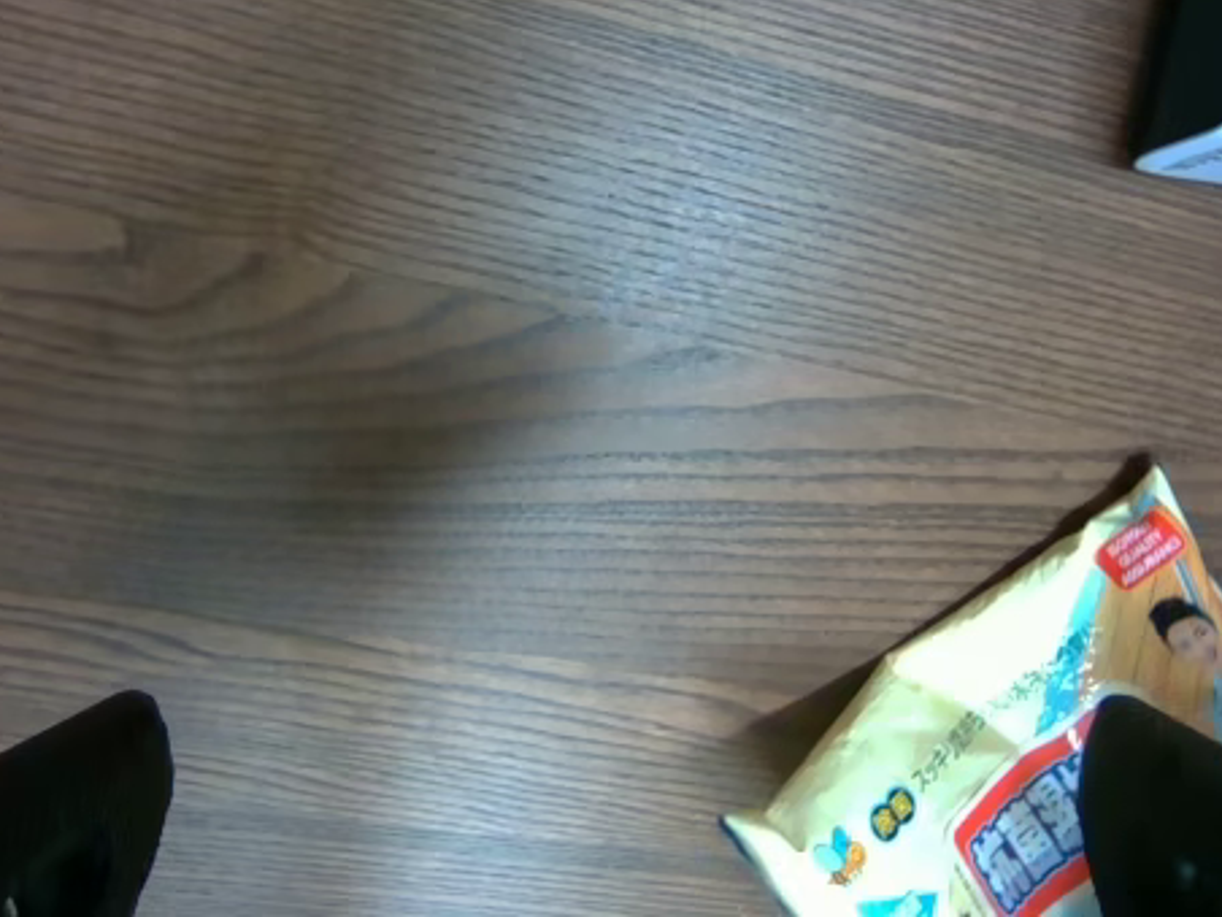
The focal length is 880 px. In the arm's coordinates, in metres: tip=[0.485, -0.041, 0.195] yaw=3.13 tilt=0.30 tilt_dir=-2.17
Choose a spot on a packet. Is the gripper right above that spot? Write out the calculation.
Packet: at (917, 826)
Where the gripper would land: (506, 409)
Error right in the picture ≈ 0.146 m
Error up in the picture ≈ -0.153 m
Picture right, in the arm's axes = (cos(yaw), sin(yaw)) = (cos(3.13), sin(3.13)) = (-1.000, 0.012)
Picture up, in the arm's axes = (-sin(yaw), cos(yaw)) = (-0.012, -1.000)
Move = error right · picture right + error up · picture up = 0.146 · (-1.000, 0.012) + (-0.153) · (-0.012, -1.000) = (-0.144, 0.155) m
New position = tip + move = (0.485, -0.041) + (-0.144, 0.155) = (0.341, 0.114) m
Length of the move = √((-0.144)² + 0.155²) = 0.212 m
Lined up (within 0.02 m)? 0.212 ≥ 0.02, so no
